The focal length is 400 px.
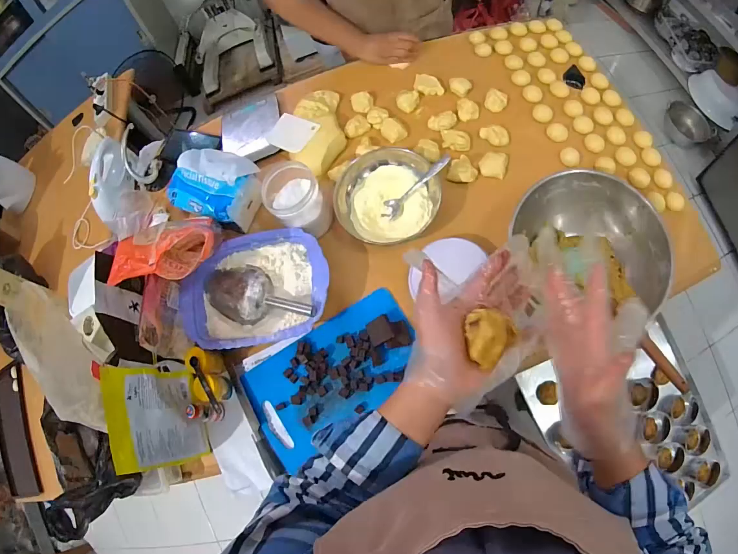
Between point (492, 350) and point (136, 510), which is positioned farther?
point (136, 510)

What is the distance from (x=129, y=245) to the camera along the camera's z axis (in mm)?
518

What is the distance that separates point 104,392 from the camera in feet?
1.49

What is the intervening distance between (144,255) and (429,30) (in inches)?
29.45

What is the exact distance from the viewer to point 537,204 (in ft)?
1.90

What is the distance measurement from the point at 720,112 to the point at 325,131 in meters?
1.76

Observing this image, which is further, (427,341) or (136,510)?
(136,510)

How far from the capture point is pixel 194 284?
0.65m

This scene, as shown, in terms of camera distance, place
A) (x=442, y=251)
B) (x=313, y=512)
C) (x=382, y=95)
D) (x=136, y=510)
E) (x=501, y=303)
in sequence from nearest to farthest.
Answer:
(x=313, y=512), (x=501, y=303), (x=442, y=251), (x=382, y=95), (x=136, y=510)

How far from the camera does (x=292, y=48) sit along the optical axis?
1644 mm

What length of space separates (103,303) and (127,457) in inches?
8.82

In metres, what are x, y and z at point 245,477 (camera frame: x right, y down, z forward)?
(-0.222, 0.330, 0.587)

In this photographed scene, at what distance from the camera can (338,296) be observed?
65.9 cm

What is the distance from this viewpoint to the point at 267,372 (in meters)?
0.62

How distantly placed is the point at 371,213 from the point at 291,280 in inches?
6.85

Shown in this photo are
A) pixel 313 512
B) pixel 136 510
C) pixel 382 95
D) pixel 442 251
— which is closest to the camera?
pixel 313 512

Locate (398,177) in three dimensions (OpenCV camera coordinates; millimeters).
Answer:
(48, -169, 661)

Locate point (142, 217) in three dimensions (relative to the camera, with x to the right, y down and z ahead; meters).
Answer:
(-0.487, -0.119, 0.736)

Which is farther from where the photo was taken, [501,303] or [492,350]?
[501,303]

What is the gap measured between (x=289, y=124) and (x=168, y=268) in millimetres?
388

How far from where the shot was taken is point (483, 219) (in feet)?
2.06

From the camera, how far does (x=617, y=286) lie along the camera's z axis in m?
0.52

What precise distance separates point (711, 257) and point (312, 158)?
2.546 feet
